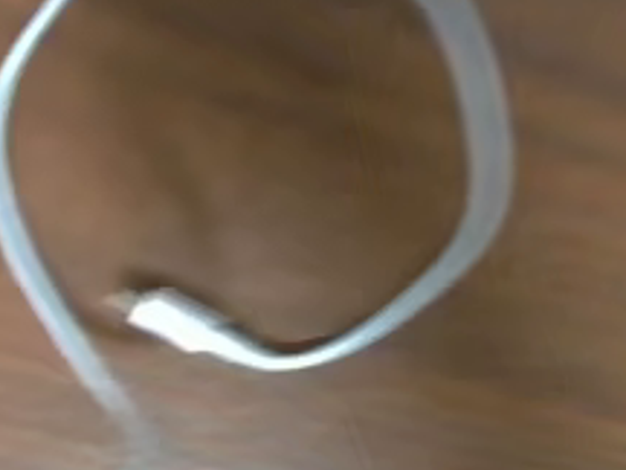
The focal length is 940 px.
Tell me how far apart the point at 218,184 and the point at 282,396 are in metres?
0.050

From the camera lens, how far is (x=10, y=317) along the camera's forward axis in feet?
0.704

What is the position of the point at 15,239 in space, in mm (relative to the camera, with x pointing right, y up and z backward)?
(-67, -1, -215)

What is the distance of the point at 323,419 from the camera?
0.708 feet

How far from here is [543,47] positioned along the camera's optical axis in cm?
21.8

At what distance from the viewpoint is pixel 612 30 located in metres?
0.219

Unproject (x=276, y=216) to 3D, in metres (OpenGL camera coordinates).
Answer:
(-0.008, 0.005, -0.216)

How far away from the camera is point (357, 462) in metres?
0.216

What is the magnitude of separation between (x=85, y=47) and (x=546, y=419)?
0.136 metres

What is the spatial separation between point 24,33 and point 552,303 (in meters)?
0.136

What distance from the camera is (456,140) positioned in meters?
0.218

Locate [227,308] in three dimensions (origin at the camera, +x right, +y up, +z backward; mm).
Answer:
(-19, -16, -216)

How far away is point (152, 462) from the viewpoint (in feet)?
0.705

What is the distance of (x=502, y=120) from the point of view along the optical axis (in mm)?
218

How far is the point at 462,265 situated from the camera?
8.55 inches

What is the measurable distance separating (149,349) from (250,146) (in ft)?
0.167

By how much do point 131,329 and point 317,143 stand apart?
0.059m

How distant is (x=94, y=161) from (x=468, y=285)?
0.295ft
